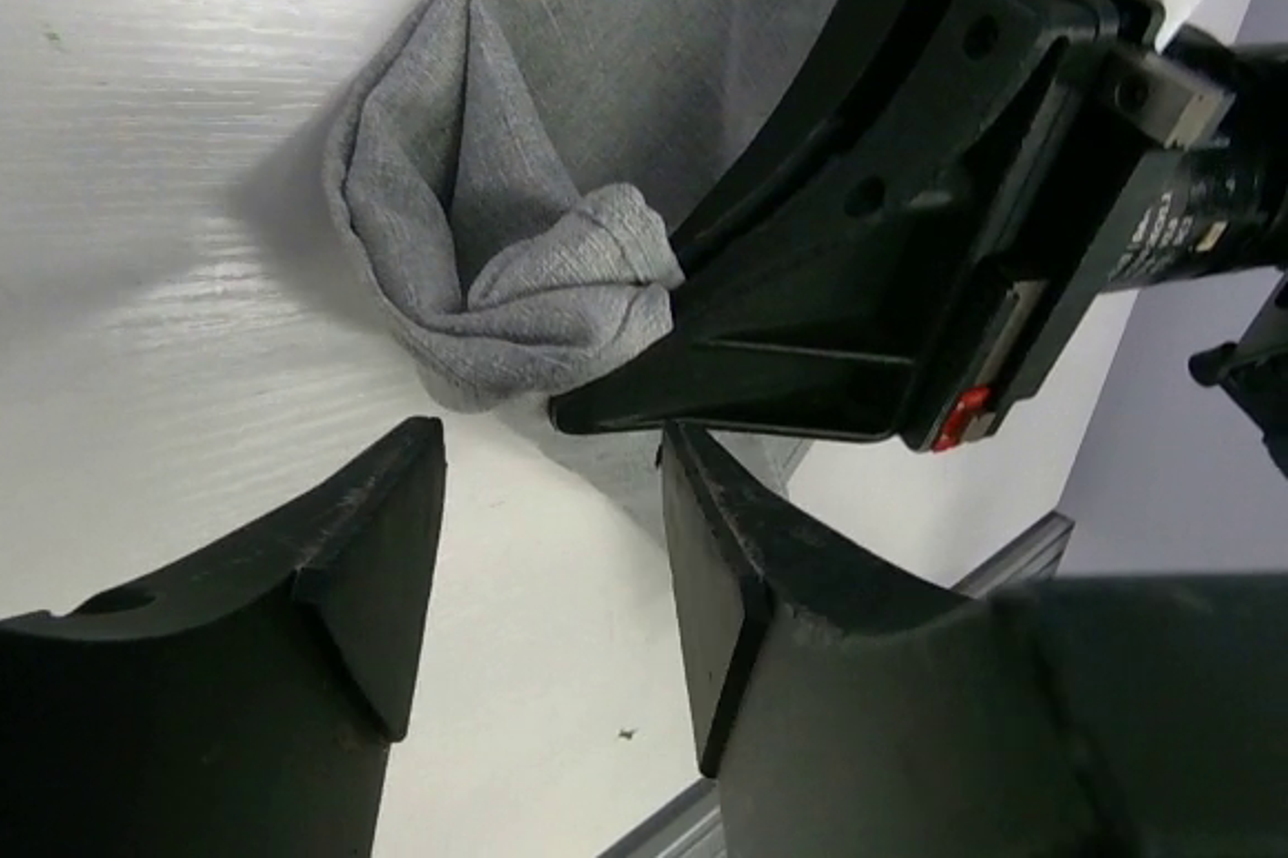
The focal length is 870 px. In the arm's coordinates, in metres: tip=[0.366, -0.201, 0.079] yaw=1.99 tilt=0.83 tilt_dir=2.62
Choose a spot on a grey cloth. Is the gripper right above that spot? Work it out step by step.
Grey cloth: at (626, 21)
Going straight down, the gripper lands at: (429, 357)
Error right in the image ~ 0.080 m
Error up in the image ~ 0.057 m
Image right, in the arm's axes = (cos(yaw), sin(yaw)) = (cos(1.99), sin(1.99)) = (-0.407, 0.913)
Image up, in the arm's axes = (-sin(yaw), cos(yaw)) = (-0.913, -0.407)
Move = error right * image right + error up * image up = 0.080 * (-0.407, 0.913) + 0.057 * (-0.913, -0.407) = (-0.085, 0.050) m
New position = tip + move = (0.366, -0.201) + (-0.085, 0.050) = (0.281, -0.151) m
Distance to move = sqrt((-0.085)**2 + 0.050**2) = 0.099 m
Lined up (within 0.02 m)? 0.099 >= 0.02, so no
